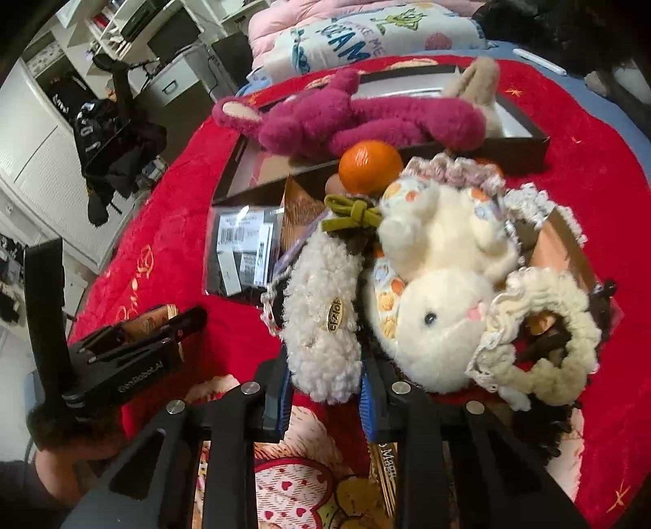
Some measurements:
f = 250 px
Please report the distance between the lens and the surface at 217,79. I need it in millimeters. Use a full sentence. Measured from the camera, the surface at 217,79 is 841 millimeters away.
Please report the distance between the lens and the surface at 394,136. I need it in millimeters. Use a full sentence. Relative to the camera, the surface at 394,136 sits at a depth of 170 millimeters.
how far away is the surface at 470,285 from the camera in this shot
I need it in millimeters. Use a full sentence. The camera is separated from the surface at 470,285 by 91 millimeters.
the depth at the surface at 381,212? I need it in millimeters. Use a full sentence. From where the picture was taken, the surface at 381,212 is about 116 millimeters away.
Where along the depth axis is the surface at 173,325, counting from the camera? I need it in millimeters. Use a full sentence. The z-distance from the camera to the surface at 173,325 is 159 millimeters.
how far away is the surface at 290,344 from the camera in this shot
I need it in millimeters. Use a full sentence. The picture puts the surface at 290,344 at a depth of 99 millimeters.
